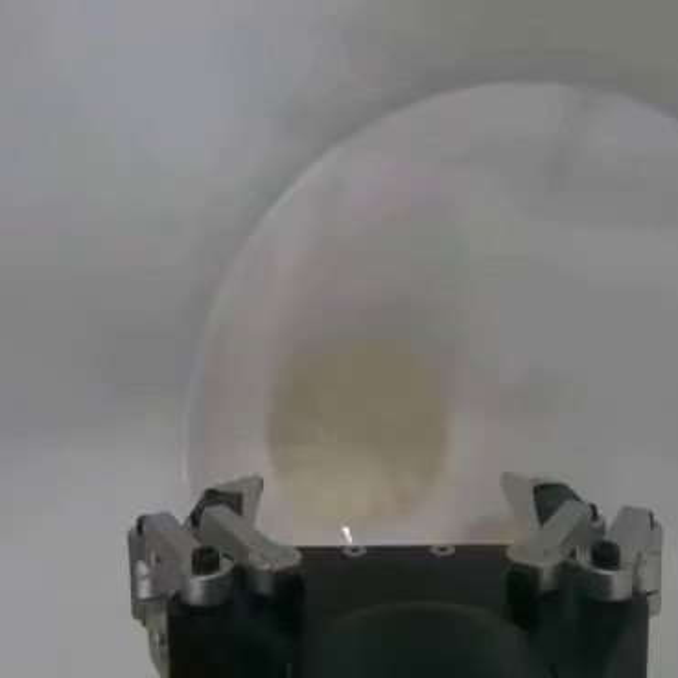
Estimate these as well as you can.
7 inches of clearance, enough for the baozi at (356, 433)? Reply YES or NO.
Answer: YES.
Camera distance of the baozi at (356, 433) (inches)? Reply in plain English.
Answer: The baozi at (356, 433) sits 10.8 inches from the camera.
